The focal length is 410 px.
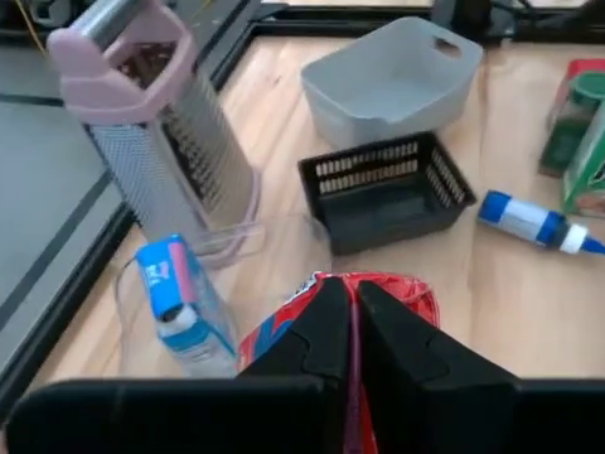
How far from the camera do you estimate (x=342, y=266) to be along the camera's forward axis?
0.419 m

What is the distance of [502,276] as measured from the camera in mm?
386

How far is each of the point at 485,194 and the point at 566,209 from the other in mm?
90

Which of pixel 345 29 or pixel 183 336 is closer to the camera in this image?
pixel 183 336

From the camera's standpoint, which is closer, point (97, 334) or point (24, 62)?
point (97, 334)

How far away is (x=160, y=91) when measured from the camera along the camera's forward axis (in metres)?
0.321

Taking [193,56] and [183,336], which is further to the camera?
[193,56]

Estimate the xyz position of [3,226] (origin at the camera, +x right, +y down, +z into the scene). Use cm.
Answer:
(-128.6, -0.3, 177.5)

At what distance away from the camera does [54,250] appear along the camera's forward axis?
5.431 ft

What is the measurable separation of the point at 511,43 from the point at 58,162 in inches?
80.30

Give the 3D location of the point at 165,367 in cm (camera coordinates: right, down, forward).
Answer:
(-12.6, 13.0, 37.8)

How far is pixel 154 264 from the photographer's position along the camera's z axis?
0.939ft

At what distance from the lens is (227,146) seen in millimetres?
428

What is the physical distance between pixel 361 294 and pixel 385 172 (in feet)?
1.288

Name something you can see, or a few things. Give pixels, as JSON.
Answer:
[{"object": "red packet", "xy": [415, 295]}]

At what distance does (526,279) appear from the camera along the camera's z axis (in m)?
0.381

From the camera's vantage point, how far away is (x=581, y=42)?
23.30 inches

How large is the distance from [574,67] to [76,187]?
6.386ft
